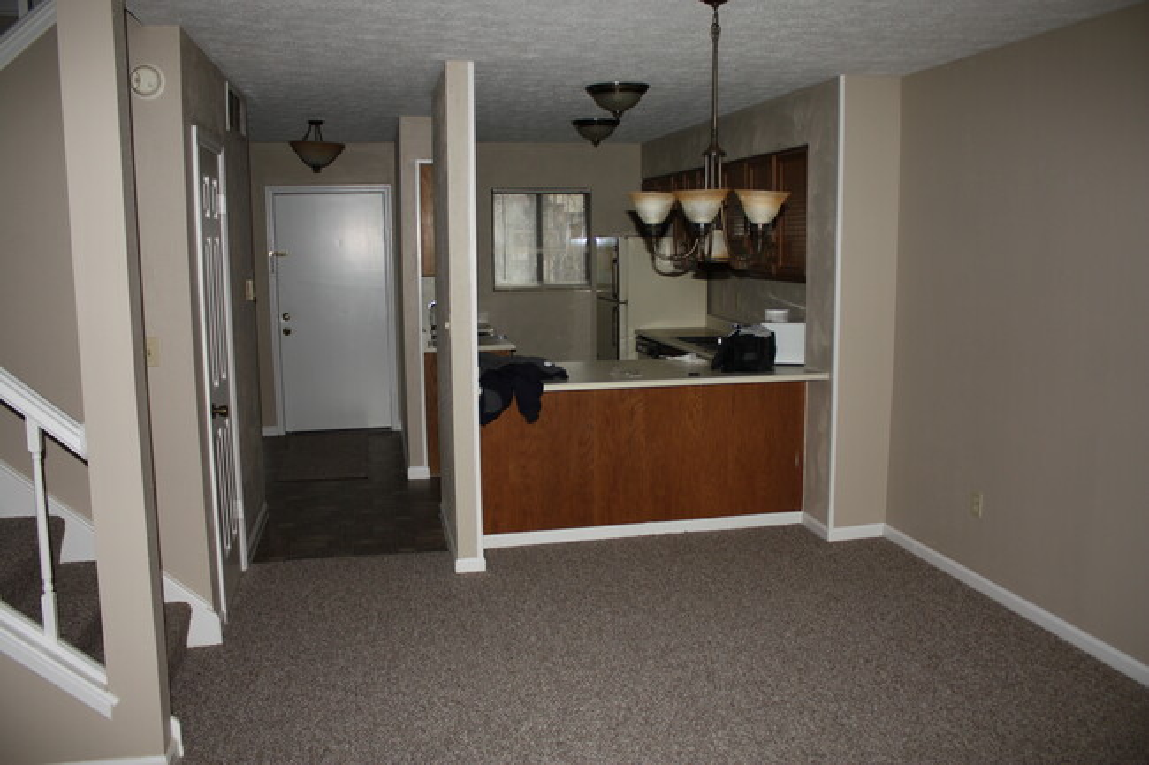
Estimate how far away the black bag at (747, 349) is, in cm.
525.4
